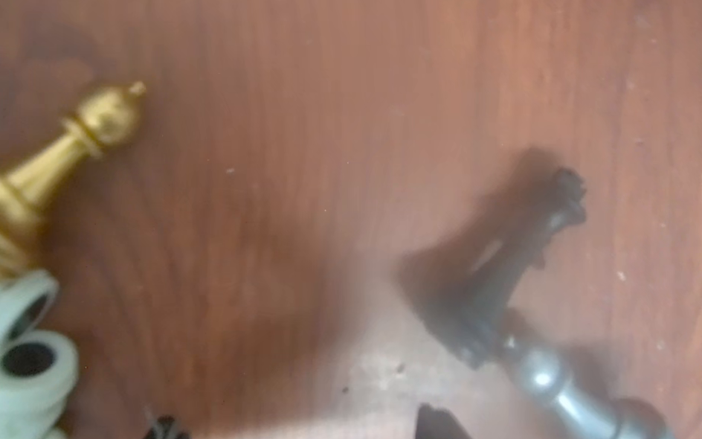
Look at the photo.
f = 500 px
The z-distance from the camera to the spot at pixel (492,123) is 12.5 centimetres.
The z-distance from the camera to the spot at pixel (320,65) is 11.2 centimetres.
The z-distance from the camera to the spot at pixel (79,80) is 10.0 centimetres.
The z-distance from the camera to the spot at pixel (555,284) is 13.8 centimetres.
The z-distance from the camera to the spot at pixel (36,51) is 9.7 centimetres.
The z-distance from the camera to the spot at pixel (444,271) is 13.0 centimetres.
